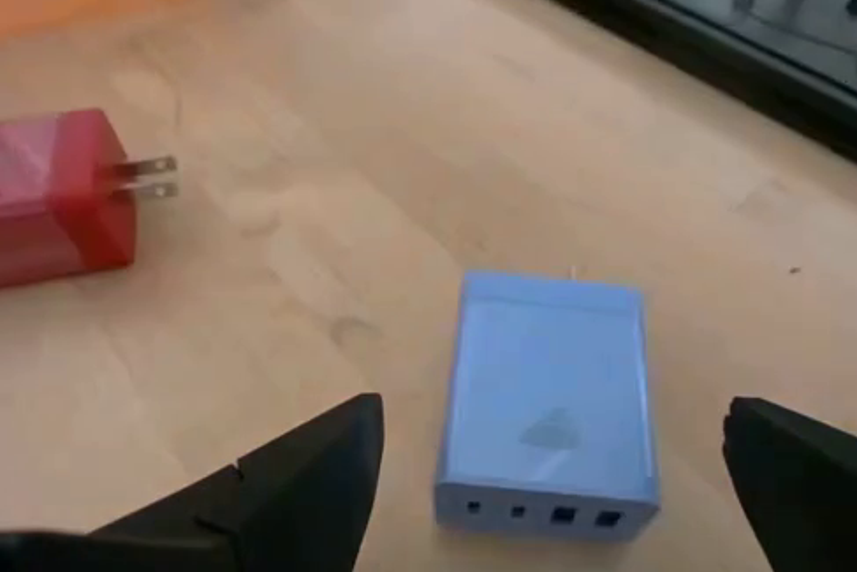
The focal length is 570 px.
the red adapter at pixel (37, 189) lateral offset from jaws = left by 14 centimeters
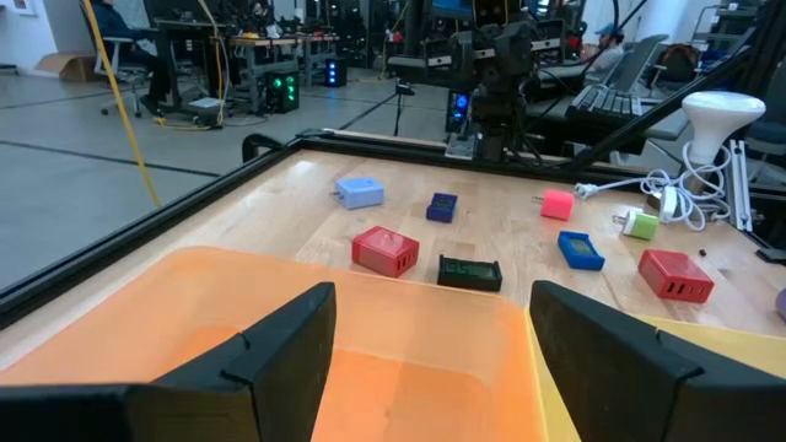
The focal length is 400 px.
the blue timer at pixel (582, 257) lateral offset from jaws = right by 19 centimeters
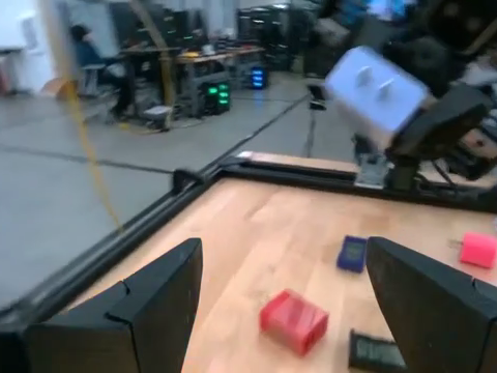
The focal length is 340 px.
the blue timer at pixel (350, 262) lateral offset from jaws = right by 11 centimeters
